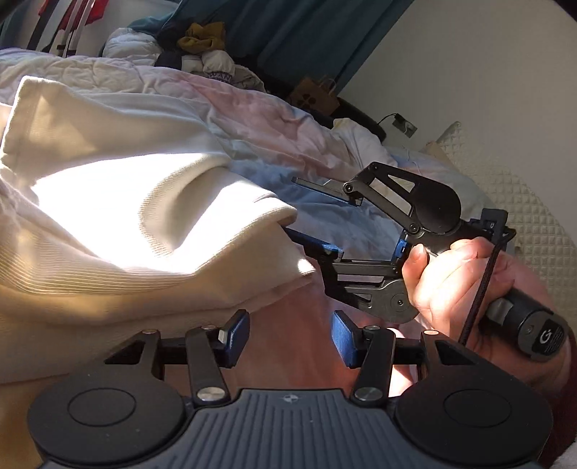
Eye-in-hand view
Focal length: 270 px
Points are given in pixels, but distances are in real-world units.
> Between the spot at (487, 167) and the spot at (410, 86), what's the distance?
0.80 m
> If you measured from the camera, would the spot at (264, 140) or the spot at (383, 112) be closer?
the spot at (264, 140)
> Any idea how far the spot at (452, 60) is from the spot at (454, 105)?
0.37 m
